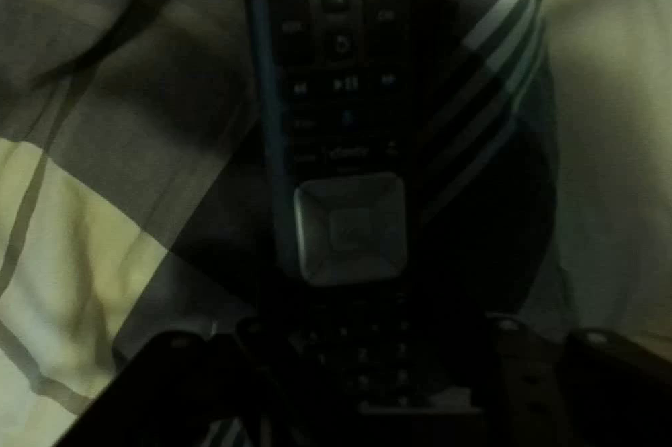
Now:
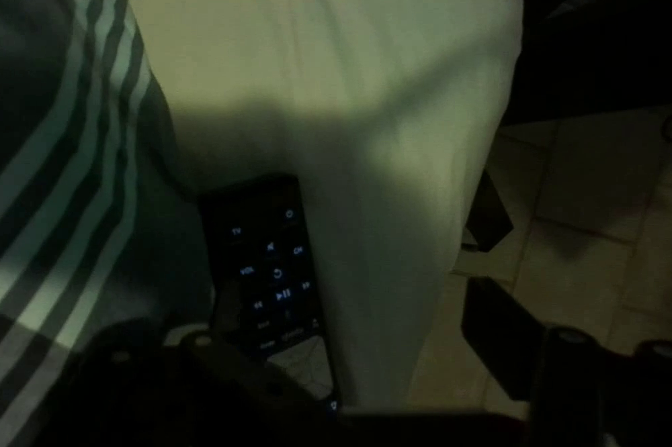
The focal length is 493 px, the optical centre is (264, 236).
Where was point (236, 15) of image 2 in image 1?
out of view
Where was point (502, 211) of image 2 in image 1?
out of view
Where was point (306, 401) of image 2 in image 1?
on the gripper
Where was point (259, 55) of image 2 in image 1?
out of view
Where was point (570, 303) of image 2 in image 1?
out of view
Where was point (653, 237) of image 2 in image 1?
out of view
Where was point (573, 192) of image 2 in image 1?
out of view
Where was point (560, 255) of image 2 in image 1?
out of view
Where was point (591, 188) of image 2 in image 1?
out of view
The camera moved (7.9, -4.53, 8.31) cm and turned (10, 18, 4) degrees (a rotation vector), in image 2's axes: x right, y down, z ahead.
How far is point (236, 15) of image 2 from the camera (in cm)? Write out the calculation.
In image 1: out of view, so can't triangulate
Depth by eye ≈ 21.4 cm
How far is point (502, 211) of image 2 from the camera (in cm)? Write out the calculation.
In image 1: out of view, so can't triangulate
Depth by eye ≈ 101.2 cm
